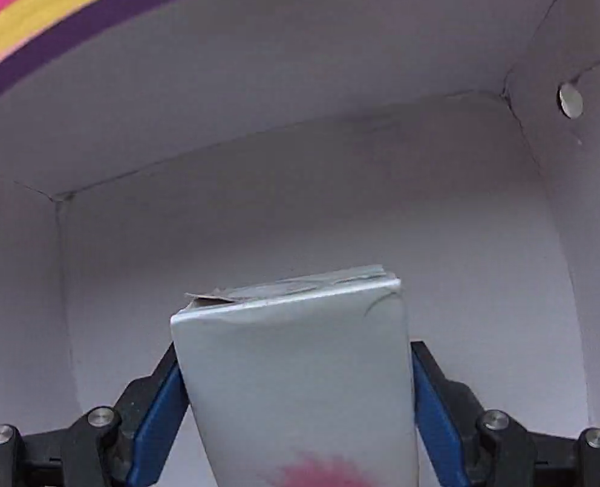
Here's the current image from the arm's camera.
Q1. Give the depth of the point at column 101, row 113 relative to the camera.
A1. Maybe 13.5 centimeters.

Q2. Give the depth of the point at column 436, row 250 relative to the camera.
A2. Maybe 17.1 centimeters.

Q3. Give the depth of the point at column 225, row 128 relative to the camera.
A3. Maybe 17.7 centimeters.

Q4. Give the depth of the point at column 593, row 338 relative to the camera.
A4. Maybe 14.2 centimeters.

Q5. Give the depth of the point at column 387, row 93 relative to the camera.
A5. Maybe 17.2 centimeters.

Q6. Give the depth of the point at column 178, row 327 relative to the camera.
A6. Maybe 9.9 centimeters.

